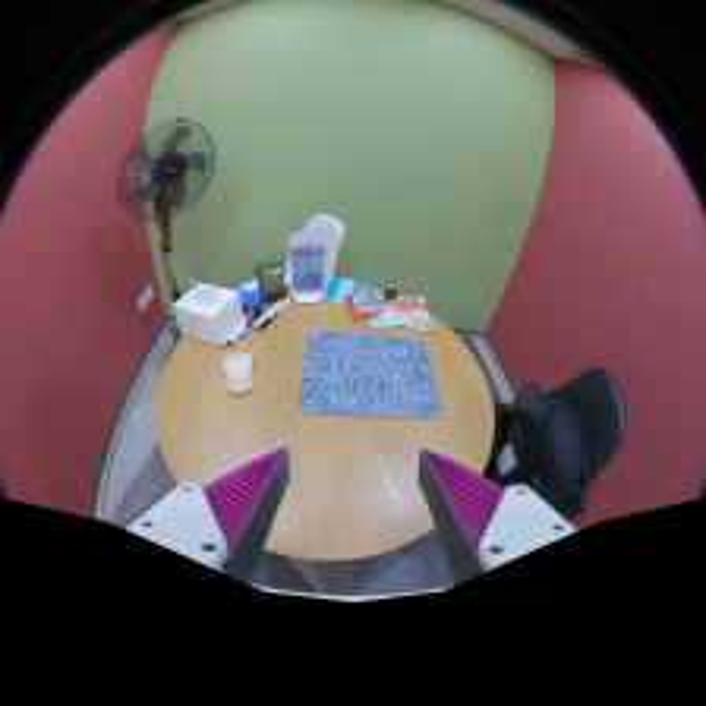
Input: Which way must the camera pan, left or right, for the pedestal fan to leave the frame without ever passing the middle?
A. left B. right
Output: B
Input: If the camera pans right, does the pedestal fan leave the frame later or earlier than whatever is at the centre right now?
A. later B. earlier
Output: B
